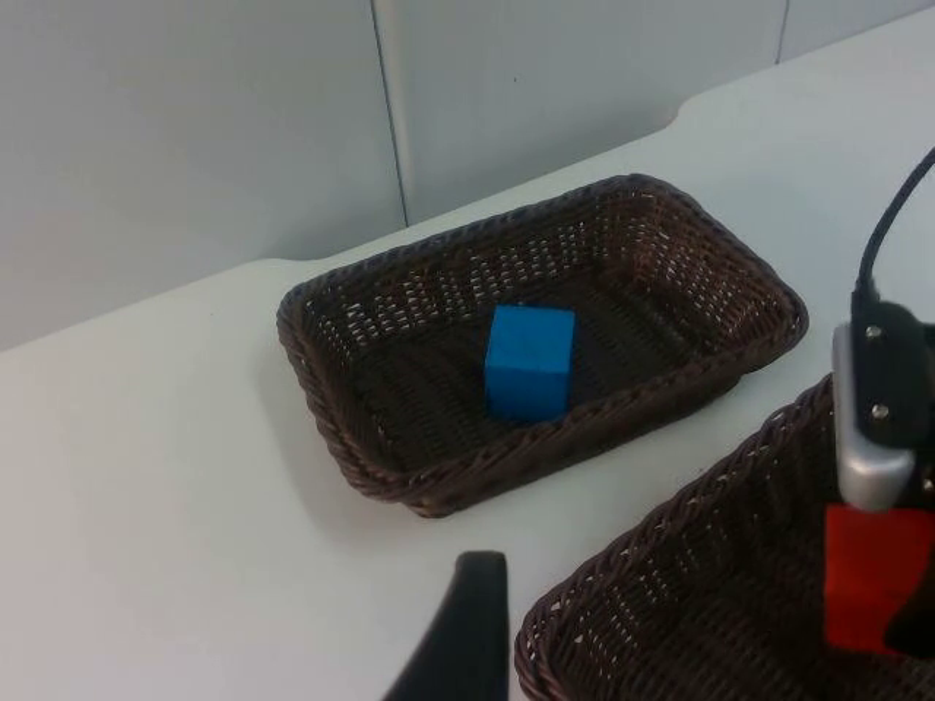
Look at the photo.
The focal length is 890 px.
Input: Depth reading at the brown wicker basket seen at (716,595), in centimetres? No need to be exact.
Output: 47
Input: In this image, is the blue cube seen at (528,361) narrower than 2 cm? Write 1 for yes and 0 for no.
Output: 0
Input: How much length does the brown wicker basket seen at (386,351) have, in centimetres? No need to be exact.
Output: 29
